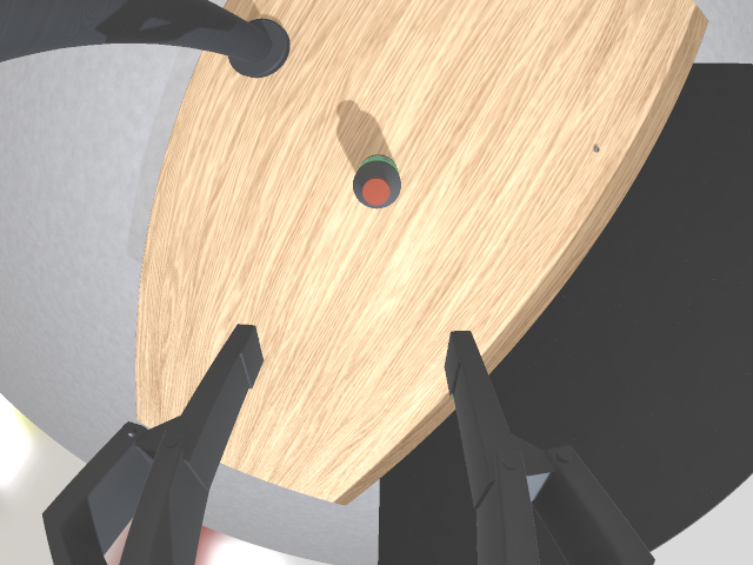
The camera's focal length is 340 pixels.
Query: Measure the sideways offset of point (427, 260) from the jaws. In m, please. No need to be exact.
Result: right: 0.08 meters
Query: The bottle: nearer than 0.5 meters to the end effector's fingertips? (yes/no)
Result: yes
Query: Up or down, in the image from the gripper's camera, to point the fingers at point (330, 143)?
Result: up
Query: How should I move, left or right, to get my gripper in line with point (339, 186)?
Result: left
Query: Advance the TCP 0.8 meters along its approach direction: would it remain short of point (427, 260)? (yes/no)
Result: no
